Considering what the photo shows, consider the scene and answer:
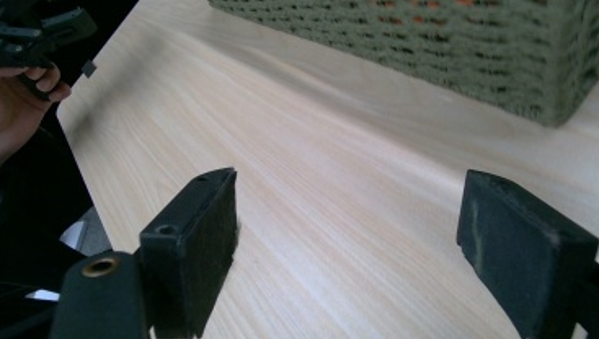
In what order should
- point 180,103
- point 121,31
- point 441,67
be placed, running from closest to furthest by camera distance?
point 441,67 → point 180,103 → point 121,31

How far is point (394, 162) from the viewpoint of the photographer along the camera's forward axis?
0.204m

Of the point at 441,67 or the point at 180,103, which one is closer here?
the point at 441,67

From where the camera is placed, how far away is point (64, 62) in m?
0.610

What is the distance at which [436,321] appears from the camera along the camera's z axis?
160mm

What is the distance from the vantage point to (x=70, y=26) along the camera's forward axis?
0.356 metres

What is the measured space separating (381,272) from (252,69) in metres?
0.216

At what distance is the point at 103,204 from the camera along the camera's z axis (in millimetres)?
370

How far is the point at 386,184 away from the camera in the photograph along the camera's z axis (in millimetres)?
201

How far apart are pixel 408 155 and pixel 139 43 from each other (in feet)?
1.461

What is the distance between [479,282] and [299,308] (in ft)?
0.315

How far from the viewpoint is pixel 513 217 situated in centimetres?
7.5

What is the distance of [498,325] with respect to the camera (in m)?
0.146

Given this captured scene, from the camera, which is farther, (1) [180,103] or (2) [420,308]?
(1) [180,103]

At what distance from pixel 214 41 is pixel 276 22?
0.104 metres

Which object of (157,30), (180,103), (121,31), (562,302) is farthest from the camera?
(121,31)

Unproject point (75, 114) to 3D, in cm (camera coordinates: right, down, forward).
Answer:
(-32.3, -7.9, 52.1)

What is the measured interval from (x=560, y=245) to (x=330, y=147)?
17.6cm

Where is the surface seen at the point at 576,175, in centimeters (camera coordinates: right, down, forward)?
(12.3, 0.3, 15.1)

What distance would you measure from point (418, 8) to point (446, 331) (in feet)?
0.478

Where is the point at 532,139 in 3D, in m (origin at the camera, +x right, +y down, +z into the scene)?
(0.113, -0.015, 0.167)

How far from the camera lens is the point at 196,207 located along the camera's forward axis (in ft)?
0.258

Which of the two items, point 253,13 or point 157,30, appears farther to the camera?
point 157,30
